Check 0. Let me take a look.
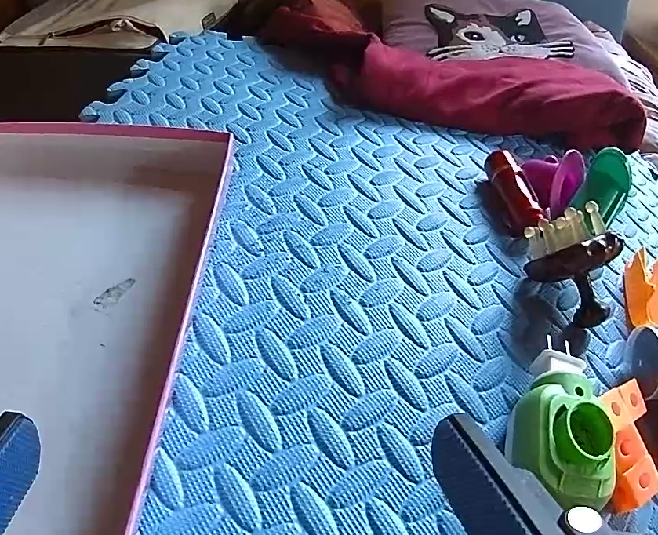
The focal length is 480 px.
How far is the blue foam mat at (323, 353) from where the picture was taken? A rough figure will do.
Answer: 0.22 m.
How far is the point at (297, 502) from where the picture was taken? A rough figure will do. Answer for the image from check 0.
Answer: 0.17 m.
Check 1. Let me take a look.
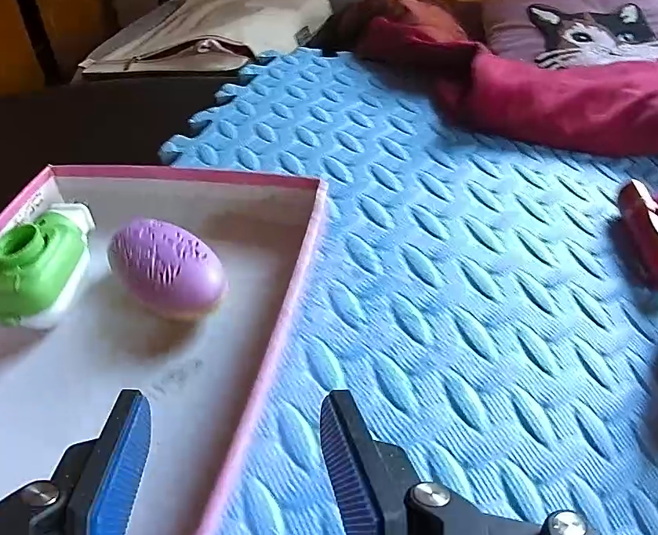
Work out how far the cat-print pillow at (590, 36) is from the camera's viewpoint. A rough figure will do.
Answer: 0.60 m.
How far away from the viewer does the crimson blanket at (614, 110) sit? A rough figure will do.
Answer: 0.31 m.
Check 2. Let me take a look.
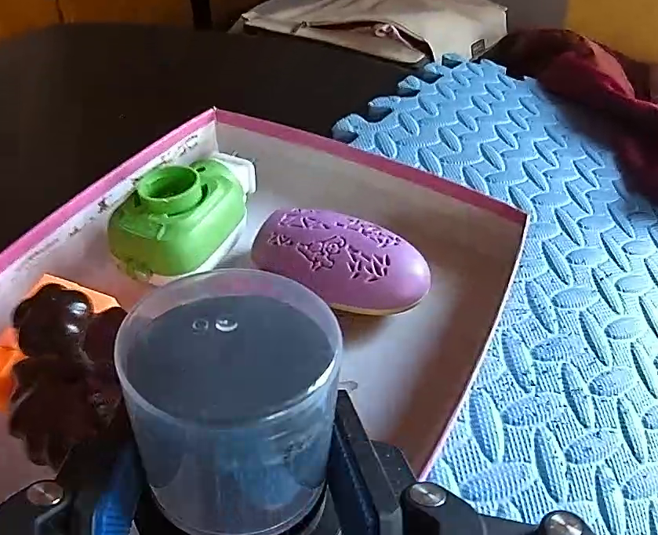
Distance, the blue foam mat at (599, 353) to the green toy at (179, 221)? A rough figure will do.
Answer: 0.19 m.
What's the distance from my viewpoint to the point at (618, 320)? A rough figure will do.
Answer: 0.21 m.
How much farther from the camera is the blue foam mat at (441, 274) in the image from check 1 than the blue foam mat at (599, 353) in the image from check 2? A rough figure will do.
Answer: 0.05 m.
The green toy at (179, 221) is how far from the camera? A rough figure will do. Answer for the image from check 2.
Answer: 0.19 m.
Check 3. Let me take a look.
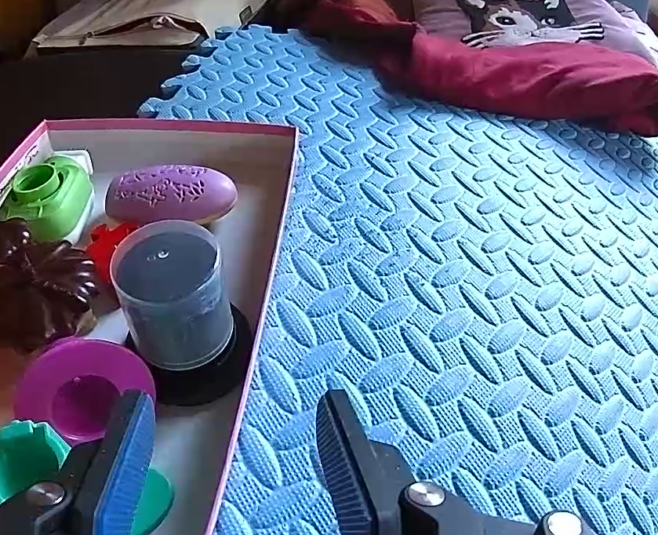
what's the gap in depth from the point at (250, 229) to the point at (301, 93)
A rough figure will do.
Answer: 0.12 m.
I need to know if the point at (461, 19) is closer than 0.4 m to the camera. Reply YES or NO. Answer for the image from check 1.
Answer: NO.
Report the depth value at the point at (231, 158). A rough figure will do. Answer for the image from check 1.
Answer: 0.32 m.
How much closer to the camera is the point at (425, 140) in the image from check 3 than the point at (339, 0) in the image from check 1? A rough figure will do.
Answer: 0.51 m.
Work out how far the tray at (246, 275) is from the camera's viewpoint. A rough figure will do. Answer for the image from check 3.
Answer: 0.25 m.
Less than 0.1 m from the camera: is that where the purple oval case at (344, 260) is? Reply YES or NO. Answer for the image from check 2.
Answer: NO.
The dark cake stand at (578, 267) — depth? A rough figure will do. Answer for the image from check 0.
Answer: 0.24 m.
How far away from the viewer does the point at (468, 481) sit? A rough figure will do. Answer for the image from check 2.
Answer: 0.15 m.
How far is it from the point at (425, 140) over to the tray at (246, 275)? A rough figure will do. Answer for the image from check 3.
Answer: 0.19 m.
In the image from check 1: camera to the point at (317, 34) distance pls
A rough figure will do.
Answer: 0.69 m.
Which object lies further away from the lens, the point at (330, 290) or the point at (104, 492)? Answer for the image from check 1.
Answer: The point at (330, 290).
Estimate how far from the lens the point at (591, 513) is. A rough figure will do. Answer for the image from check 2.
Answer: 0.14 m.
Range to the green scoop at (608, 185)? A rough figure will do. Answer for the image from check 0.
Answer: 0.30 m.
